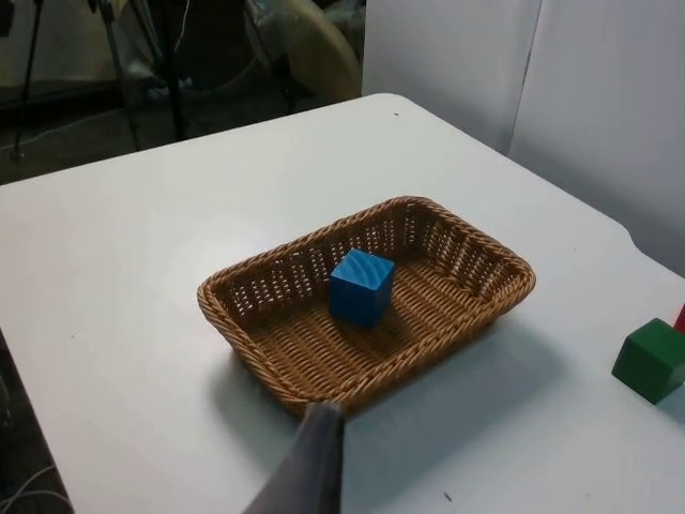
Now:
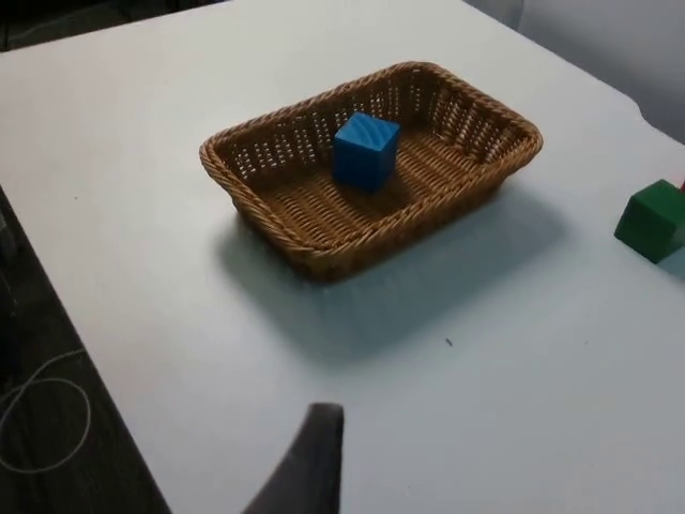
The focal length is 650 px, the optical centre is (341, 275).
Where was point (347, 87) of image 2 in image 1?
[343, 222]
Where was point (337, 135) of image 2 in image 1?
[334, 273]
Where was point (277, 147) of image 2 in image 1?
[274, 283]
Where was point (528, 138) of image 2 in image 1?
[520, 276]
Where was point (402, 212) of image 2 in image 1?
[399, 357]
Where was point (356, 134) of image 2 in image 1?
[352, 272]
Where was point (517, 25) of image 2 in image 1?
[508, 149]
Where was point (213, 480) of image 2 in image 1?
out of view
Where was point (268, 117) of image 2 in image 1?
[265, 255]
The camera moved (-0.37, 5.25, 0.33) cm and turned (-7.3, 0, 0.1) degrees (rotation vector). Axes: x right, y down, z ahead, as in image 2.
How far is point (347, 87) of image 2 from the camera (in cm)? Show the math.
Match in image 1: (343, 222)
Lens distortion: small
Without the rotation = (343, 222) rotated by (7.3, 0, -0.1) degrees = (343, 137)
Disparity in y = 137 - 87 = 50 px
Pixels from centre = 137 - 275 = -138 px
Depth = (focal length * move down - pixels from centre * move ahead) / disparity = (650 * 5.25 - (-138) * 0.33) / 50 = (3412.5 - (-45.54)) / 50 = 3458.04 / 50 = 69.2 cm
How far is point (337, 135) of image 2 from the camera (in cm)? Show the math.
Match in image 1: (334, 273)
Lens distortion: small
Without the rotation = (334, 273) rotated by (7.3, 0, -0.1) degrees = (334, 190)
Disparity in y = 190 - 135 = 55 px
Pixels from centre = 190 - 275 = -85 px
Depth = (focal length * move down - pixels from centre * move ahead) / disparity = (650 * 5.25 - (-85) * 0.33) / 55 = (3412.5 - (-28.05)) / 55 = 3440.55 / 55 = 62.6 cm
